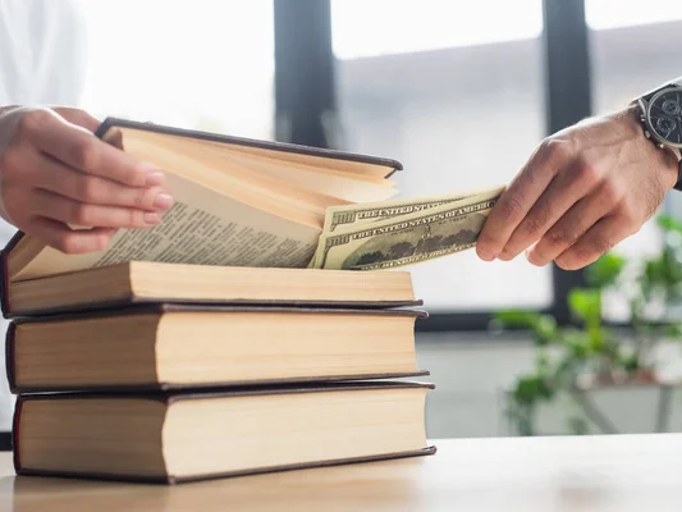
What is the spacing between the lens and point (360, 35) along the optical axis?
3628mm

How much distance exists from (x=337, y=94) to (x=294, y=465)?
3046 millimetres

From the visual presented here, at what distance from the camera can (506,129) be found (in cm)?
354

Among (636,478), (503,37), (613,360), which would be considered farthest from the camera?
(503,37)

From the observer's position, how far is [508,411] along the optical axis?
3065 millimetres

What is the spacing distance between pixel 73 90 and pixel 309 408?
2.74 feet

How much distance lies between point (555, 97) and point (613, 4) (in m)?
0.41

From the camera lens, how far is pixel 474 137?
357 cm

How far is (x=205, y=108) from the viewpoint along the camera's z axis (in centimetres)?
363

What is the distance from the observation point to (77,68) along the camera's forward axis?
1360 mm

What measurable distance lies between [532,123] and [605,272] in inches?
29.6

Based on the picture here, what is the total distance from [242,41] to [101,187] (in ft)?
10.4

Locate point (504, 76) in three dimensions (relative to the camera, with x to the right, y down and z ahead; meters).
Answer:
(0.63, -0.70, 3.53)

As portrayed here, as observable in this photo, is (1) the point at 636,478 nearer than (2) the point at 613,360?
Yes

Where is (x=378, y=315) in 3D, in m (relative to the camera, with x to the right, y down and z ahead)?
(0.03, 0.05, 0.75)

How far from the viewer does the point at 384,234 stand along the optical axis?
73cm

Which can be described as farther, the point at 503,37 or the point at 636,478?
the point at 503,37

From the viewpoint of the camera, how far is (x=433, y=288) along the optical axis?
358 centimetres

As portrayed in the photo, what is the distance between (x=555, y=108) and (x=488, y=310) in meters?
0.81

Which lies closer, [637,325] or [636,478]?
[636,478]

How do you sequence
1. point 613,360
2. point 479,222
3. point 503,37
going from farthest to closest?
point 503,37
point 613,360
point 479,222

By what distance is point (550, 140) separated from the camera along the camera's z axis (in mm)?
911

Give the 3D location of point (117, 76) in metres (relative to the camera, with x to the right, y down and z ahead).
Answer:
(-0.89, -0.71, 3.63)
